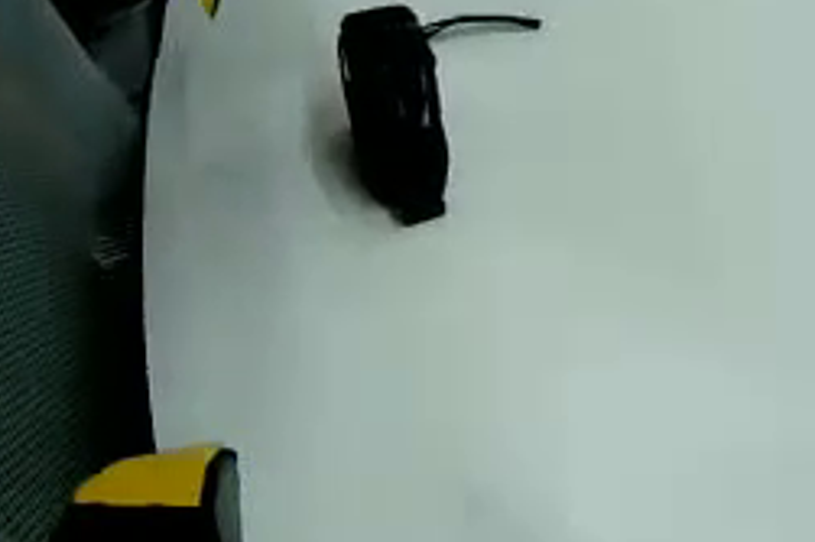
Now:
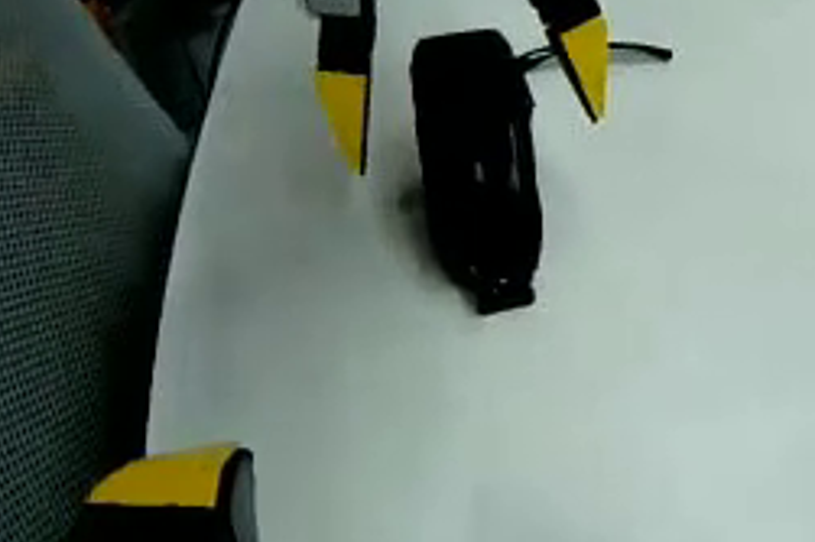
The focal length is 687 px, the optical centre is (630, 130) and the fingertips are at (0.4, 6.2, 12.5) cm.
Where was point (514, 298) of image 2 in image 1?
[431, 211]
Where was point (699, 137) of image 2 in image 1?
[581, 100]
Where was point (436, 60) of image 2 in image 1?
[365, 27]
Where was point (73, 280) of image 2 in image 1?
[41, 257]
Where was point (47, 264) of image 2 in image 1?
[16, 244]
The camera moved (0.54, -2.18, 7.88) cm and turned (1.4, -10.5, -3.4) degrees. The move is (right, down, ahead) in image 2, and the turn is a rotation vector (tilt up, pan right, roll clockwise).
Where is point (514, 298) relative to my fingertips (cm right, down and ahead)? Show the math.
Same point in image 1: (431, 211)
Lens distortion: small
Without the rotation = (431, 211) rotated by (-1.4, 10.5, 3.4) degrees = (557, 217)
Disparity in y = 217 - 298 = -81 px
Pixels from centre = 217 - 130 = 87 px
Depth = (focal length * move down - pixels from centre * move ahead) / disparity = (687 * (-2.18) - 87 * 7.88) / (-81) = (-1497.66 - 685.56) / (-81) = -2183.22 / (-81) = 27.0 cm
Right of the camera ≈ -4.7 cm
Down from the camera ≈ 6.8 cm
Offset = (right, down, depth) - fingertips = (-4.7, 6.8, 27.0) - (0.4, 6.2, 12.5) = (-5.1, 0.6, 14.5) cm
Between the fingers? no
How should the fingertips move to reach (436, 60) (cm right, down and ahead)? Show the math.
Same point in image 1: (365, 27)
Lens distortion: too large to triangulate
Depth by eye ≈ 26.4 cm
Right of the camera ≈ -7.7 cm
Down from the camera ≈ -2.8 cm
Offset = (right, down, depth) - fingertips = (-7.7, -2.8, 26.4) - (0.4, 6.2, 12.5) = (-8.1, -9.0, 13.9) cm
Between the fingers? no
